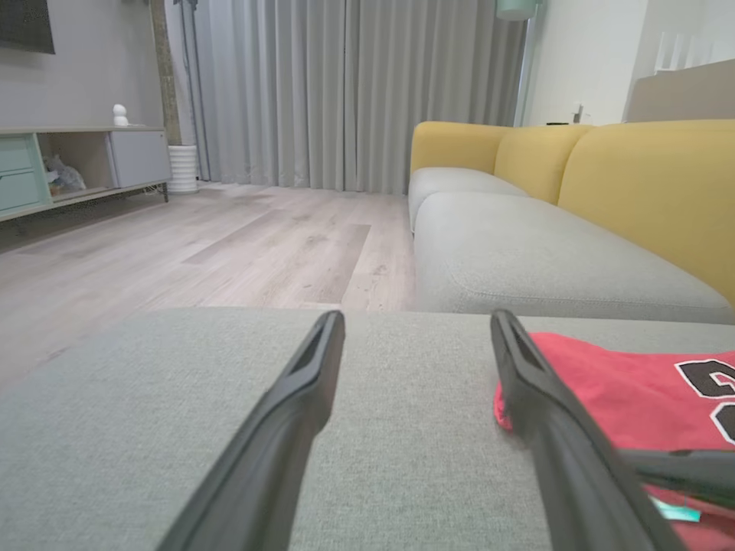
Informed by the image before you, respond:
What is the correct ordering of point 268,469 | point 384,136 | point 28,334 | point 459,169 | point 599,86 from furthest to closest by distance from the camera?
point 384,136, point 459,169, point 599,86, point 28,334, point 268,469

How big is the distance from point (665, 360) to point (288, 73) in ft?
12.206

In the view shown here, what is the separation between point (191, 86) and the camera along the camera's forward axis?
3.450 m

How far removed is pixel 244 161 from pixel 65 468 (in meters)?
3.750

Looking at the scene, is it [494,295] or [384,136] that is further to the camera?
[384,136]

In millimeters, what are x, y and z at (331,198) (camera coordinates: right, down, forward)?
(-286, -641, 3205)

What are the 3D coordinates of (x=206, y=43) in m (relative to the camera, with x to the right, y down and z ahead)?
(-1.350, -1.963, 3.351)

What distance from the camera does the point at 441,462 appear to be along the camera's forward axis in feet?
0.735

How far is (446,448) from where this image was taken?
9.21 inches

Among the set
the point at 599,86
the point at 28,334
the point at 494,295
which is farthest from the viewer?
the point at 599,86

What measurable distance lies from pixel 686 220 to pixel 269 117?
135.01 inches

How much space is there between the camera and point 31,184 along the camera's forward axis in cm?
177.1

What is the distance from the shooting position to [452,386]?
29.2 centimetres

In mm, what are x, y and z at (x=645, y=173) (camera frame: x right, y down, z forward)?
(772, -288, 951)

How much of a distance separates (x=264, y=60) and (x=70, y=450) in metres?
3.736

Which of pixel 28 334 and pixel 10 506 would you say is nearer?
pixel 10 506

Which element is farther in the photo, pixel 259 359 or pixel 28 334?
pixel 28 334

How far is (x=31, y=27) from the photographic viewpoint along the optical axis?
195.6 cm

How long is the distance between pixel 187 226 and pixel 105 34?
1.457 m

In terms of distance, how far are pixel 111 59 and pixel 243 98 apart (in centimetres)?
106.6

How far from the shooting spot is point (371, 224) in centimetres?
242.4

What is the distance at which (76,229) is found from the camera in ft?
6.788

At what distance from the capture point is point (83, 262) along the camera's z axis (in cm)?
161.4
